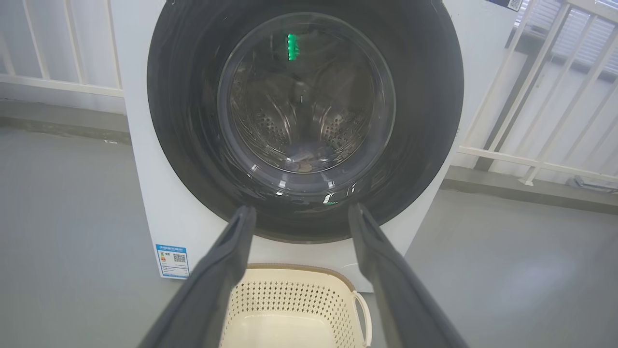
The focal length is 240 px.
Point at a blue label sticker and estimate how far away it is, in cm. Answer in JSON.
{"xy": [170, 254], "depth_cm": 52.7}
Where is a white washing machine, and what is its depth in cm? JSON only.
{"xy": [299, 98], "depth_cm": 42.1}
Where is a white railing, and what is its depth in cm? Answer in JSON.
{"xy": [80, 86], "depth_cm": 105.2}
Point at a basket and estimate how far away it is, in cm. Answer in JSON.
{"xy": [292, 301], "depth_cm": 54.9}
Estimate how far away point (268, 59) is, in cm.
38.0
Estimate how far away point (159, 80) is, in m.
0.33
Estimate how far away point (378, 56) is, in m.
0.35
